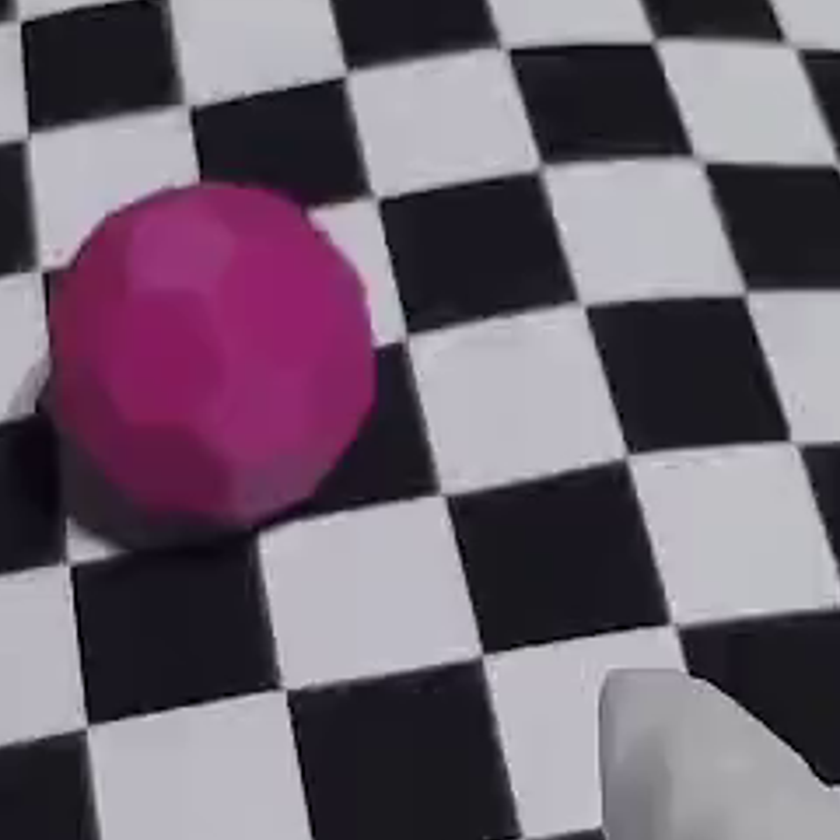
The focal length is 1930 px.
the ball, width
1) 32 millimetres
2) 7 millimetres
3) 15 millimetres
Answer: 1
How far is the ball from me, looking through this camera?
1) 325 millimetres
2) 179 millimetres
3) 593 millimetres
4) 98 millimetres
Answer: 2
